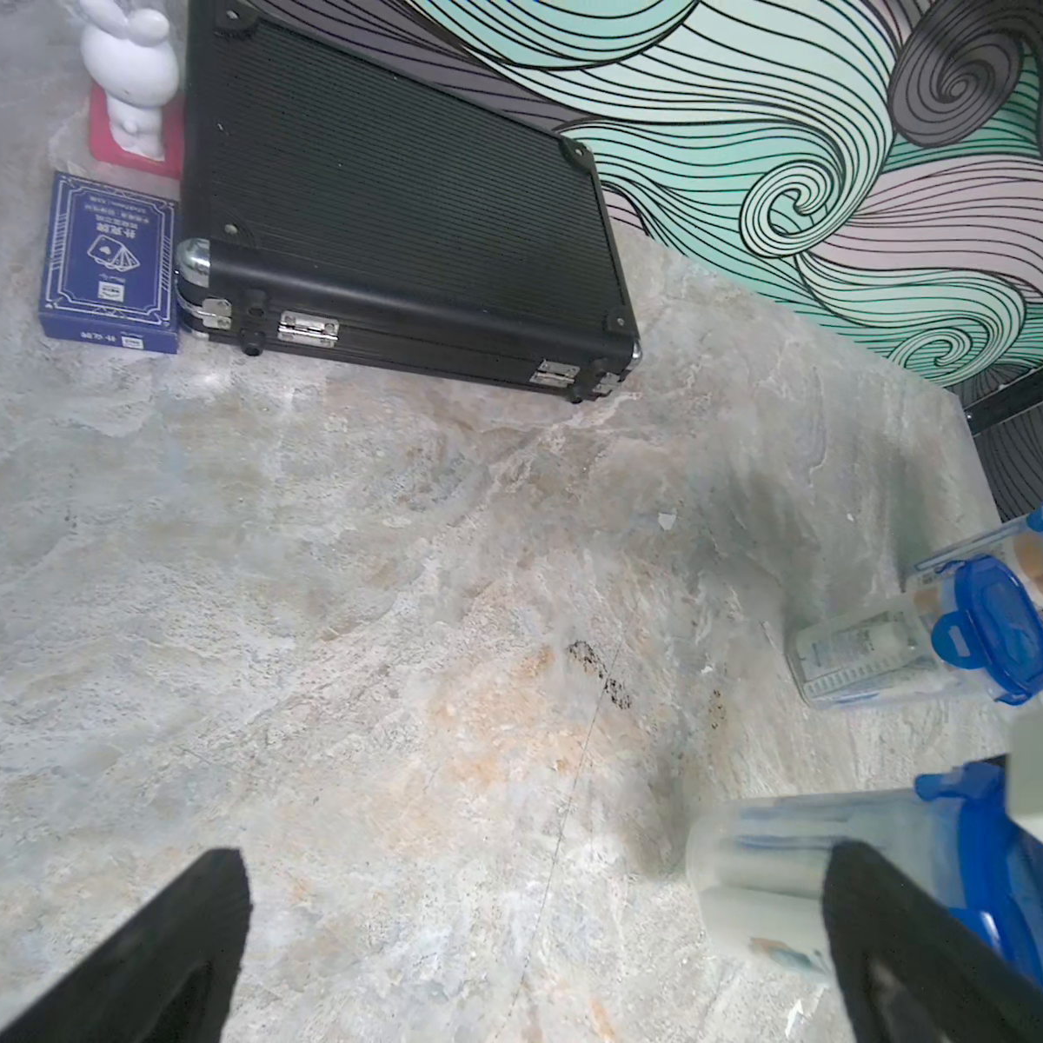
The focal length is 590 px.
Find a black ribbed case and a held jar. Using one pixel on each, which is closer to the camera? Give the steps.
Black ribbed case: pixel (400, 228), depth ≈ 35.9 cm
Held jar: pixel (795, 858), depth ≈ 27.1 cm
Comparison: 27.1 < 35.9
Closer to the camera: held jar
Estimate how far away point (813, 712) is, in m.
0.462
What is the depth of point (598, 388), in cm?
45.3
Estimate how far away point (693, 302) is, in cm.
58.7
